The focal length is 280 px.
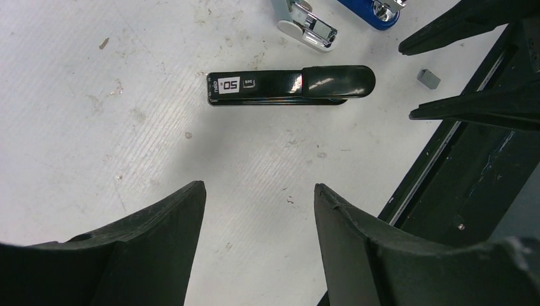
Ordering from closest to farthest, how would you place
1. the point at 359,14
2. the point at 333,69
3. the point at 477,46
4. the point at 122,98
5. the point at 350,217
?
the point at 350,217
the point at 333,69
the point at 122,98
the point at 359,14
the point at 477,46

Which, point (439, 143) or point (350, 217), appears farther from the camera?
point (439, 143)

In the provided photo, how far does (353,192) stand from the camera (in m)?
0.326

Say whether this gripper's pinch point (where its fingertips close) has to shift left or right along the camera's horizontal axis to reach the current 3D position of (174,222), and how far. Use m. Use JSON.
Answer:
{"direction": "left", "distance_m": 0.030}

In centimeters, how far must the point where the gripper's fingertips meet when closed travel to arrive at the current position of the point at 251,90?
11.8

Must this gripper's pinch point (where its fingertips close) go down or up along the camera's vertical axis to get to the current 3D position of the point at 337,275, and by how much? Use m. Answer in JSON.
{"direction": "down", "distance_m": 0.026}

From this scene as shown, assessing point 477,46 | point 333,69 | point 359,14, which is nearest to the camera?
point 333,69

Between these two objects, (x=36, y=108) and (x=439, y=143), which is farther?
(x=439, y=143)

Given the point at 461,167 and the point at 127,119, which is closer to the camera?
the point at 127,119

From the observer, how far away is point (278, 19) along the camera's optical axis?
27.8cm

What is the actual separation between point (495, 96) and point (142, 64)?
0.272 metres

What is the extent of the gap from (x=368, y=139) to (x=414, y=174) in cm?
8.3

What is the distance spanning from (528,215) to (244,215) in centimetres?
41.0

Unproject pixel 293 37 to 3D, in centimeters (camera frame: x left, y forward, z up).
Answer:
(-2.6, 28.3, 12.2)

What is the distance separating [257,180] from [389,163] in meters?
0.162

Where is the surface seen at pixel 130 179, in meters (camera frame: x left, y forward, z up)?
(0.136, 0.269, -0.023)

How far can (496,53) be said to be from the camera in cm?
34.2

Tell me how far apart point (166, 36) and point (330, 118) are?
18.6 centimetres

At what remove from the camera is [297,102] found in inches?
11.40

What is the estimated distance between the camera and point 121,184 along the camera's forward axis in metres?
0.268

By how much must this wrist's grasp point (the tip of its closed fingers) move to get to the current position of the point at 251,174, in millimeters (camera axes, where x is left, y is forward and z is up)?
(13, 146, -2)

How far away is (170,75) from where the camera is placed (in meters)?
0.264

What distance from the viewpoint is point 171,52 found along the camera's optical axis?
0.857 feet

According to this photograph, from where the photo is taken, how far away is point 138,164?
269 mm

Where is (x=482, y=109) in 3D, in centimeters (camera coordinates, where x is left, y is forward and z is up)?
(-12.6, 16.0, 2.7)

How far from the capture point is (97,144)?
0.258m

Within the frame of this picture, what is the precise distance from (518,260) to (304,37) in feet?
0.917
